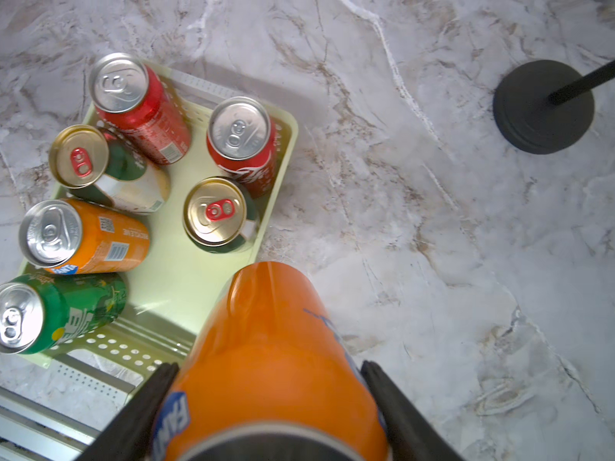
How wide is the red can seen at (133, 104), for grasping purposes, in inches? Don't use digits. two inches
